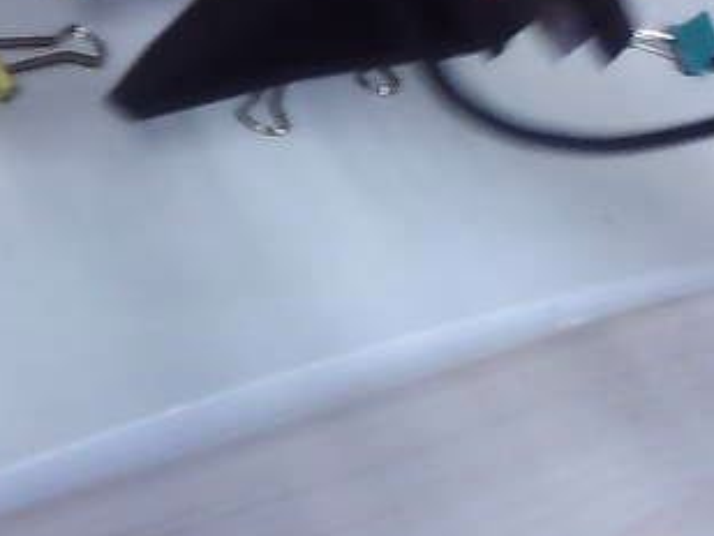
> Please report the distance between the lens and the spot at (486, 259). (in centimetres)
30 centimetres
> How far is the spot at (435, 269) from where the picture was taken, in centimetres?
29 centimetres
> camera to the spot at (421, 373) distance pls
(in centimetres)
28 centimetres
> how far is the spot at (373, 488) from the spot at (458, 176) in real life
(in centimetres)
10 centimetres
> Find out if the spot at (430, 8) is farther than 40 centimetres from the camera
no
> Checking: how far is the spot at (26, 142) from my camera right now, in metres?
0.26 metres
